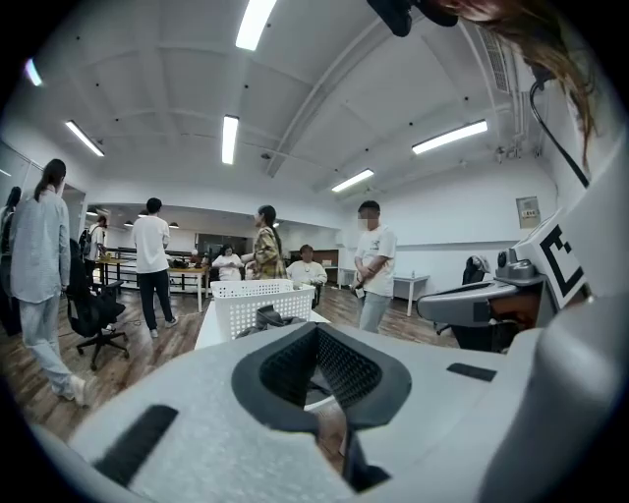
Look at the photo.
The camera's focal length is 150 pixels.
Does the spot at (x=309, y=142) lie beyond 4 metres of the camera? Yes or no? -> no
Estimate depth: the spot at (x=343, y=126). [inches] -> The camera is 89 inches from the spot at (x=343, y=126).
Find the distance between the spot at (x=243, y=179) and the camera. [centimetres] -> It's 362 centimetres away.
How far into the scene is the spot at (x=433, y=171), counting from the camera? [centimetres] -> The depth is 273 centimetres.
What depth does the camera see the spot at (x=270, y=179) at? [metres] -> Somewhere near 4.02 metres.
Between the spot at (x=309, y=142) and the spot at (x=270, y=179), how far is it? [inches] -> About 67 inches.
